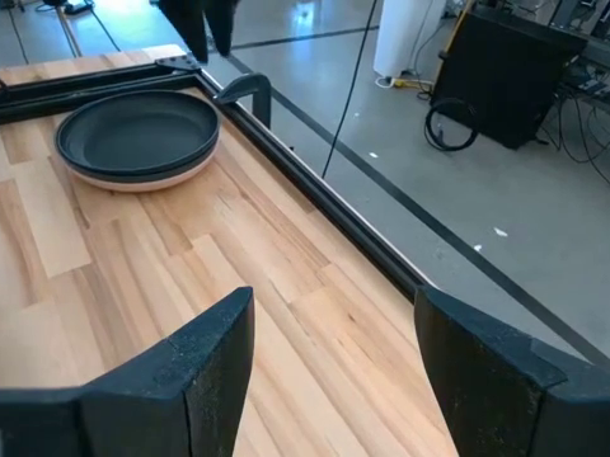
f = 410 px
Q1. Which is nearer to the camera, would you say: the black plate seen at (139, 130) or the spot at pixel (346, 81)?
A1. black plate seen at (139, 130)

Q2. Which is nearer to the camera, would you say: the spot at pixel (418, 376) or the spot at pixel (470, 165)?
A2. spot at pixel (418, 376)

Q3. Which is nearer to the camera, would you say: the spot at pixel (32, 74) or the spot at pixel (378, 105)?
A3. spot at pixel (32, 74)

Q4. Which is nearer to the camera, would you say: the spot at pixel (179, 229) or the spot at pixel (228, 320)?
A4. spot at pixel (228, 320)

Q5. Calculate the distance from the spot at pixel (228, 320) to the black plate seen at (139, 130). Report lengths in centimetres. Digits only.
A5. 54

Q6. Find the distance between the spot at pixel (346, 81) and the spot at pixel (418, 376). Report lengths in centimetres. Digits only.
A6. 270

